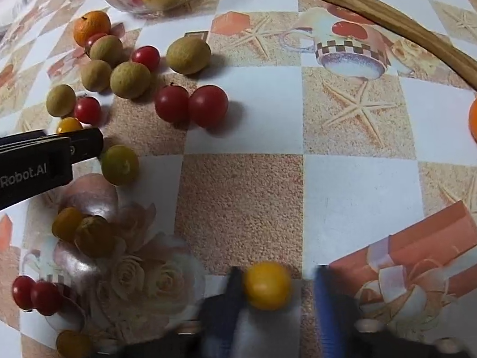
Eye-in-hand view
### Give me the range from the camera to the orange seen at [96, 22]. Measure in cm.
Looks like 16 centimeters.

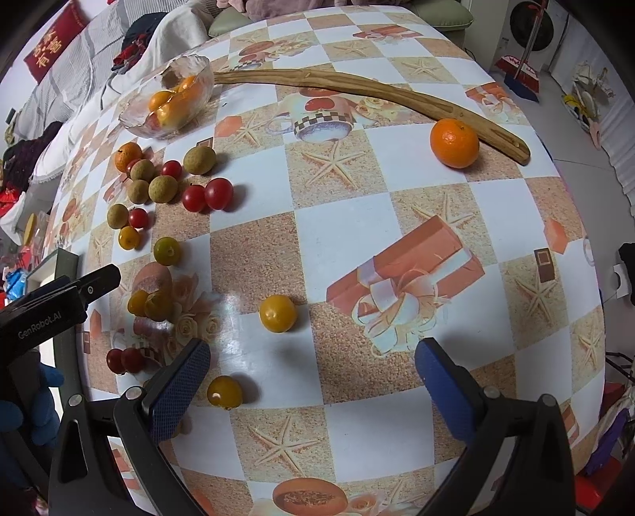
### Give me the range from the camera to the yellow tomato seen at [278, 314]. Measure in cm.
Looks like 13 centimeters.

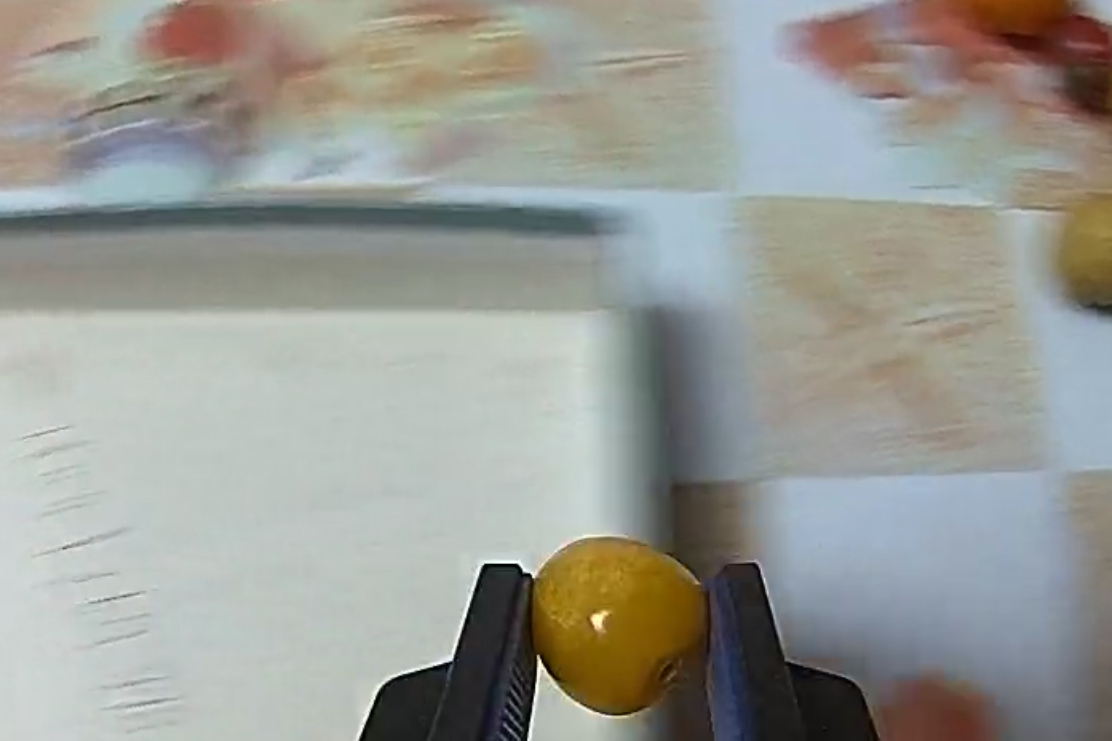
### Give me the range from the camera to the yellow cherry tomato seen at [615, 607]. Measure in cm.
Looks like 11 centimeters.

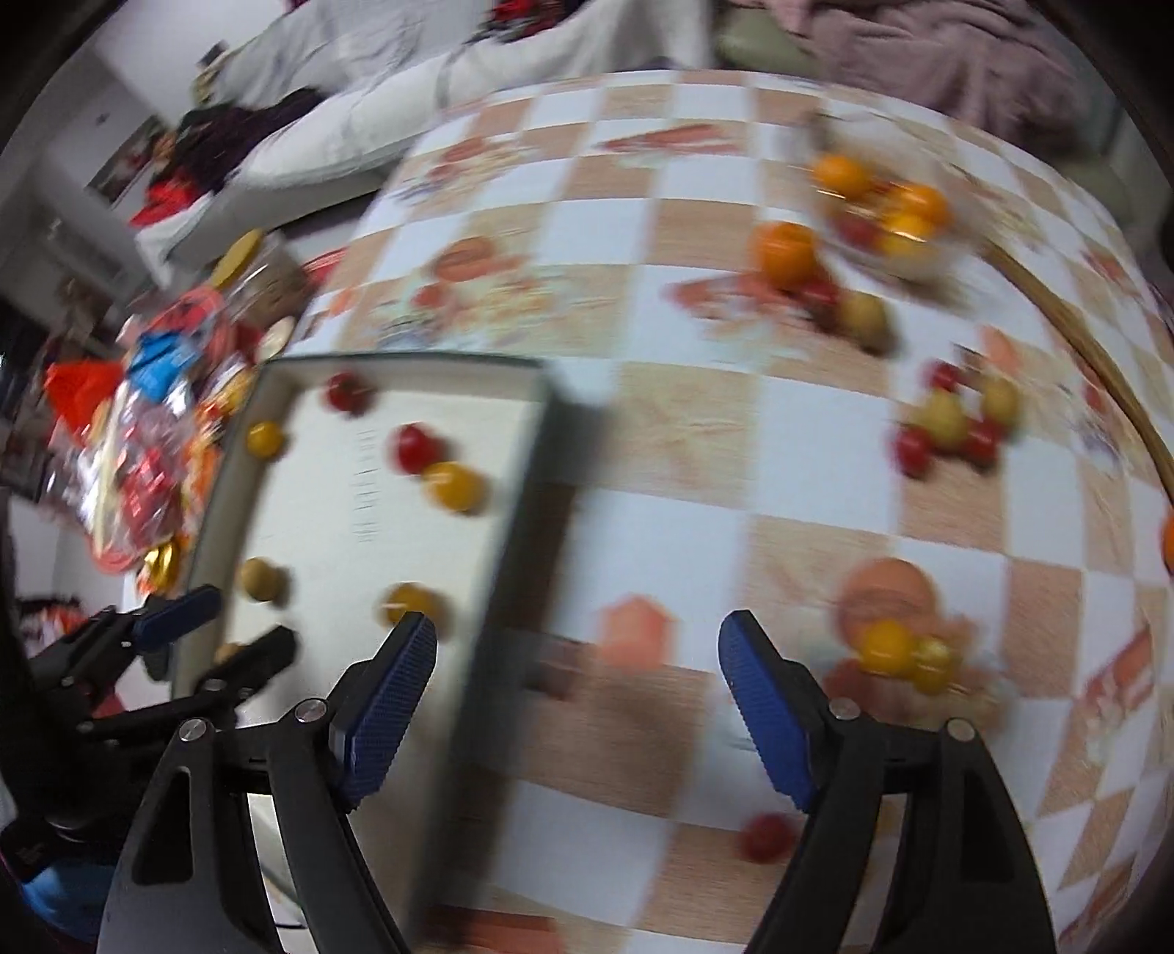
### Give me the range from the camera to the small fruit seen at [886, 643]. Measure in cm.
Looks like 13 centimeters.

